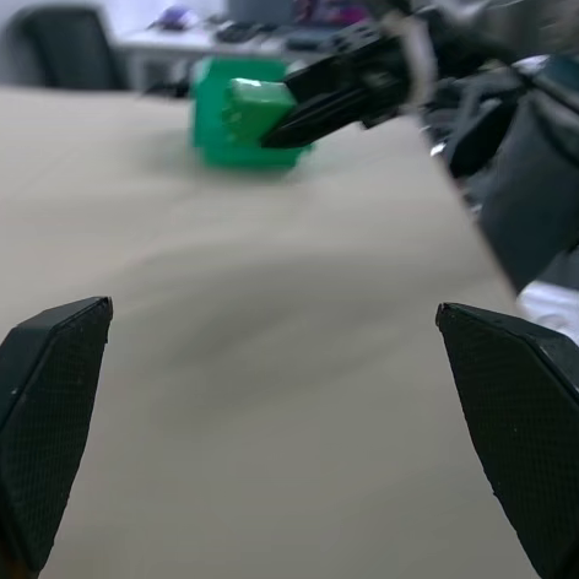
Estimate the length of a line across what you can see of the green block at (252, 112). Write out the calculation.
True span ≈ 3.6 cm
Edge pixels: (224, 109), (283, 116)
Span in pixels = √((283 − 224)² + (116 − 109)²) = 59 px
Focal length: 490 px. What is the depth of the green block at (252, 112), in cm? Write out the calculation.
Depth = focal length × true span / span in pixels = 490 × 3.6 / 59 = 29.9 cm
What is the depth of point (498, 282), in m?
0.352
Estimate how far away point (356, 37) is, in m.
0.292
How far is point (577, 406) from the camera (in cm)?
6.2
